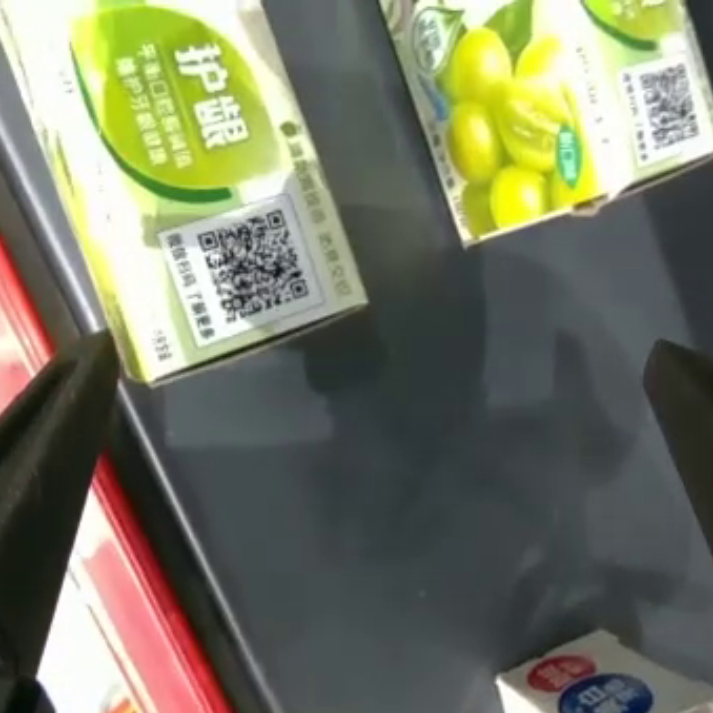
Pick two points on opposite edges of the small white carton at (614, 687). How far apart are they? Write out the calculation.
Physical size ~ 5.2 cm
Opposite edges: (497, 687), (711, 687)
Size in the image = 711 - 497 = 214 px
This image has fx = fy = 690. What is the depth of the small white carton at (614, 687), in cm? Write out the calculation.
Distance from the camera = focal length * physical size / size in the image = 690 * 5.2 / 214 = 16.8 cm
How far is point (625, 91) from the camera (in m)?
0.138
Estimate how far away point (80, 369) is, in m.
0.110
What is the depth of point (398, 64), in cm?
17.7
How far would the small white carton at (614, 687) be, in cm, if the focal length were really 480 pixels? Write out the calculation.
Distance from the camera = focal length * physical size / size in the image = 480 * 5.2 / 214 = 11.7 cm
